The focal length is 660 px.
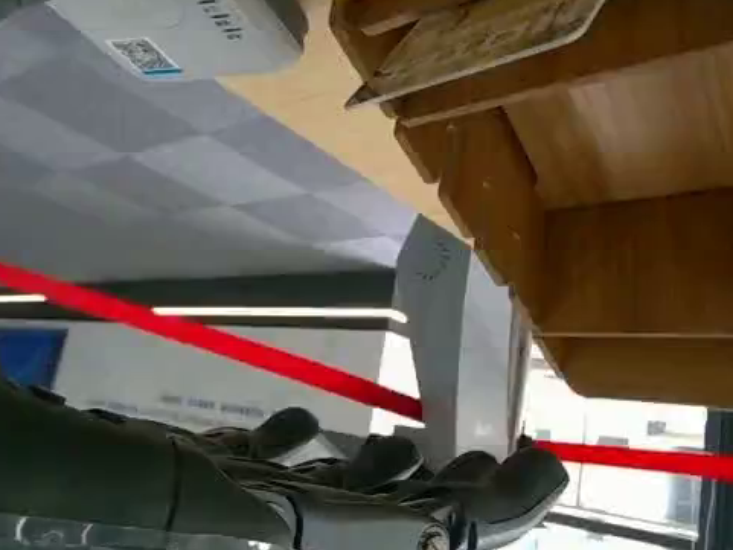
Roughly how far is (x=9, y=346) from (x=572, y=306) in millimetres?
6621

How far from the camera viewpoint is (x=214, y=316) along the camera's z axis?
428.8 cm

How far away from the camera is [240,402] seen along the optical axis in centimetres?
386.3

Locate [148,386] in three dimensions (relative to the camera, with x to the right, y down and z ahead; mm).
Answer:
(-1474, 758, 4487)

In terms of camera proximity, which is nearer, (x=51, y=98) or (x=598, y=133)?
(x=598, y=133)

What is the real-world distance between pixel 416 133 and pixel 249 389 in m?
3.78

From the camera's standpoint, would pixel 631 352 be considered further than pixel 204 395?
No

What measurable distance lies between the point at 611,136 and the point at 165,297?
4730 millimetres

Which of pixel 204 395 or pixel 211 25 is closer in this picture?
pixel 211 25

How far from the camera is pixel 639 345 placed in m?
0.25

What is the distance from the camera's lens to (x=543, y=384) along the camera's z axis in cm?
467.7

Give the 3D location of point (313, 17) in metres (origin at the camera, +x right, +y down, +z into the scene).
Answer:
(-0.022, -0.110, 0.287)

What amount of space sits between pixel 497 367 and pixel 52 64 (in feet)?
5.12

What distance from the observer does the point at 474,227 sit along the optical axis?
22.0 centimetres

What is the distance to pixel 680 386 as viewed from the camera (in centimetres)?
23.4

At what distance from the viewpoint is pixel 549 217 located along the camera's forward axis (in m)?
0.26

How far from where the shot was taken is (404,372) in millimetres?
3460

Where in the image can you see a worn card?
(494, 29)
